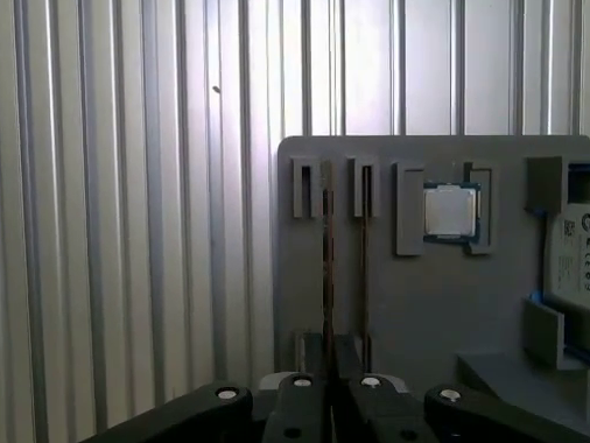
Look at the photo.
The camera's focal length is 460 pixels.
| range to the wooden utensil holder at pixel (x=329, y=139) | Wooden utensil holder not visible |
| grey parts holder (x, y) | (x=433, y=307) |
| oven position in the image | Not in frame |
